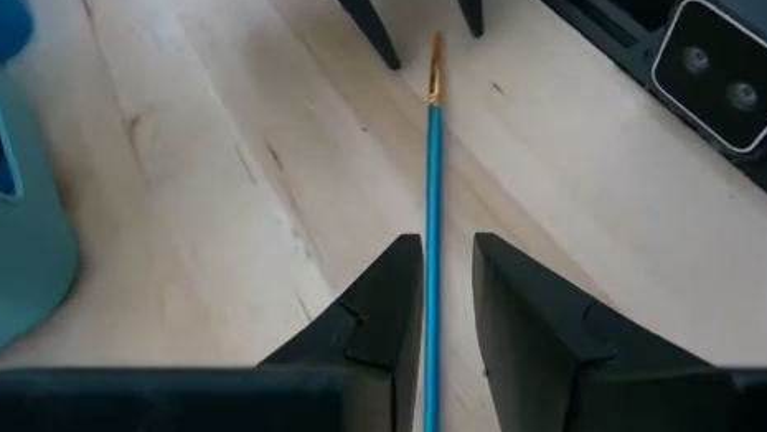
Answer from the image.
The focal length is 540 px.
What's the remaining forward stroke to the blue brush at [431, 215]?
around 0.080m

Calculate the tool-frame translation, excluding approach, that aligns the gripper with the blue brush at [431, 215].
0.001m right, 0.030m down

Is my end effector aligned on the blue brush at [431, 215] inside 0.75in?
no

